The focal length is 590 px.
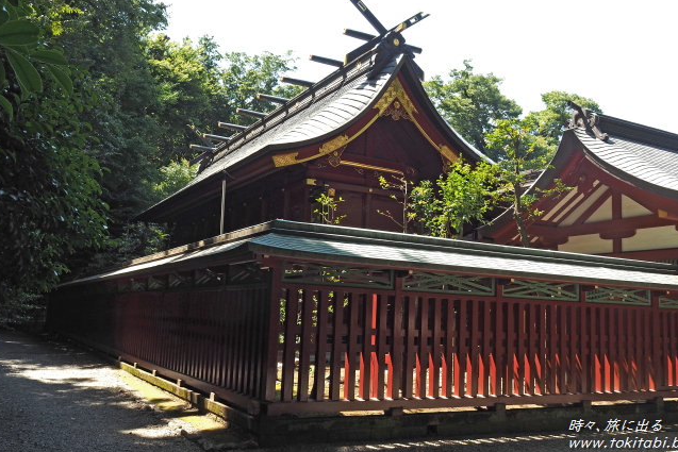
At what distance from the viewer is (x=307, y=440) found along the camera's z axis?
6.02 metres

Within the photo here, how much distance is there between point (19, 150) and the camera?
482cm

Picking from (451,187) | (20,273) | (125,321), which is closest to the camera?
(20,273)

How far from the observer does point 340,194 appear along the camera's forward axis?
42.0 ft

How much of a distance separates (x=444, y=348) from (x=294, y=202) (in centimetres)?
642

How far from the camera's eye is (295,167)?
1250 cm

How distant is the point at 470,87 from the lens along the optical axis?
42.7 m

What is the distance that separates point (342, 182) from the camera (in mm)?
12749

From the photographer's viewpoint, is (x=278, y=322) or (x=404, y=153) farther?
(x=404, y=153)

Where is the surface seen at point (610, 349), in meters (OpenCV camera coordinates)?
(3.85, 1.75, 8.27)

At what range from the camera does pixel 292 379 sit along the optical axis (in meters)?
6.11

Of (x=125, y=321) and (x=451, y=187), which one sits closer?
(x=451, y=187)

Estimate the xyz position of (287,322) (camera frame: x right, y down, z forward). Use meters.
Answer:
(-0.53, 1.01, 6.14)

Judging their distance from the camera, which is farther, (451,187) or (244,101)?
(244,101)

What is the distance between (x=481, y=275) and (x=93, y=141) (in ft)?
55.9

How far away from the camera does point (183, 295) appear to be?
927cm

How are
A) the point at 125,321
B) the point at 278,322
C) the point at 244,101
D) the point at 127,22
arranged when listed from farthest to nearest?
the point at 244,101 > the point at 127,22 > the point at 125,321 > the point at 278,322

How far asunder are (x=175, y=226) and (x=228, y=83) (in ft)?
91.4

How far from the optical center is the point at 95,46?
2131 cm

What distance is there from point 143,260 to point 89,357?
367cm

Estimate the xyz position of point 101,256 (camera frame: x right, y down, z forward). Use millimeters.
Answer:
(-8656, 1124, 21706)

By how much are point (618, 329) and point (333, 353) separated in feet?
15.1

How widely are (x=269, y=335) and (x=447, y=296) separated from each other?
2.27 m
